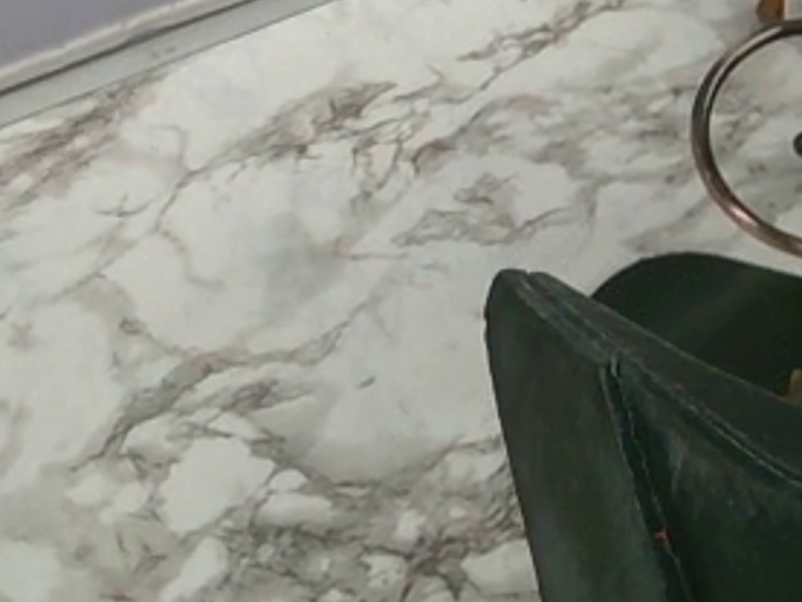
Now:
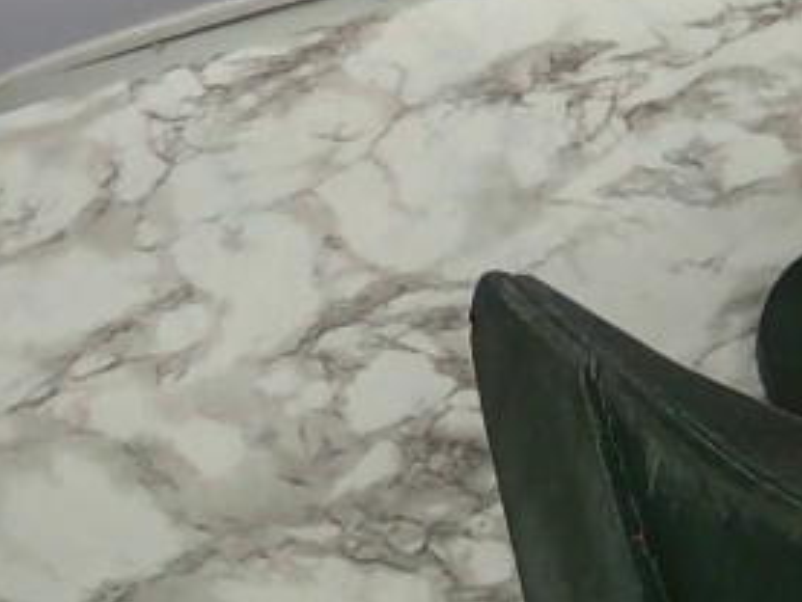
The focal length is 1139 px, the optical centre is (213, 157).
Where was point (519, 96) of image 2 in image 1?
[304, 149]
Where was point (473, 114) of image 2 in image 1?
[260, 172]
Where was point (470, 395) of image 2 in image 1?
[290, 474]
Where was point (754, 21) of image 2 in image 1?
[524, 48]
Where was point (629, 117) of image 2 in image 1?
[416, 159]
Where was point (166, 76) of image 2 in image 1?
out of view
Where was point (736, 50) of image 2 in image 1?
[511, 80]
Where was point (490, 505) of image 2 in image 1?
[326, 591]
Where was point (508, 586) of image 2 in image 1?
out of view
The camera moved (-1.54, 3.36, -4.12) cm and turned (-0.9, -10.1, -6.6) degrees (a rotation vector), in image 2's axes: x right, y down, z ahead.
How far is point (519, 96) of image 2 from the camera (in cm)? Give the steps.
Match in image 1: (304, 149)
Lens distortion: small
Without the rotation = (304, 149) rotated by (0.9, 10.1, 6.6) degrees = (512, 153)
Shift in y = 153 - 96 = 57 px
Pixels from centre = 153 - 157 = -4 px
Depth = (focal length * move down - pixels from centre * move ahead) / shift = (1139 * 3.36 - (-4) * (-4.12)) / 57 = (3827.04 - 16.48) / 57 = 3810.56 / 57 = 66.9 cm
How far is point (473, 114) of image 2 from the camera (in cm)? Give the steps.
Match in image 1: (260, 172)
Lens distortion: small
Without the rotation = (260, 172) rotated by (0.9, 10.1, 6.6) degrees = (463, 171)
Shift in y = 171 - 114 = 57 px
Pixels from centre = 171 - 157 = 14 px
Depth = (focal length * move down - pixels from centre * move ahead) / shift = (1139 * 3.36 - 14 * (-4.12)) / 57 = (3827.04 - (-57.68)) / 57 = 3884.72 / 57 = 68.2 cm
